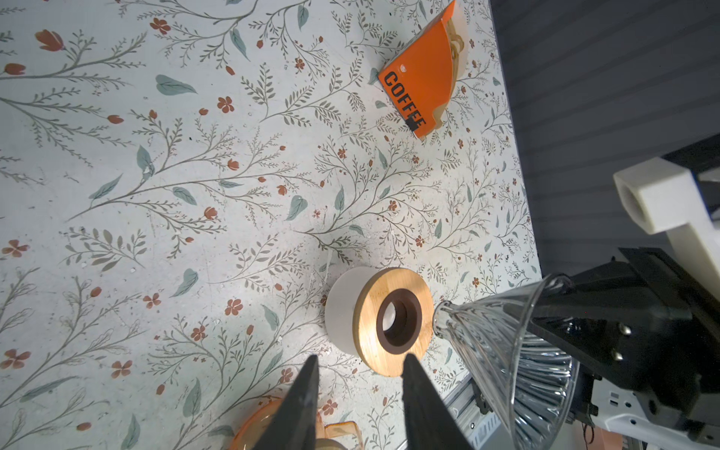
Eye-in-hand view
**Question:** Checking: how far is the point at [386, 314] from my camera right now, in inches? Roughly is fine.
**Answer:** 11 inches.

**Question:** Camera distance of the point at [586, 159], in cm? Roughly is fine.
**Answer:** It's roughly 56 centimeters from the lens.

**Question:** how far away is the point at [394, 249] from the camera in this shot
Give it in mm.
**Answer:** I'd estimate 383 millimeters.

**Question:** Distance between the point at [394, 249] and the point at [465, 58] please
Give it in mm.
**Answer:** They're about 272 millimeters apart.

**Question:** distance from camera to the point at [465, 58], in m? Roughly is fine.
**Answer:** 0.35 meters.

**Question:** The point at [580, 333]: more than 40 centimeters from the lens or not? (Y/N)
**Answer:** N

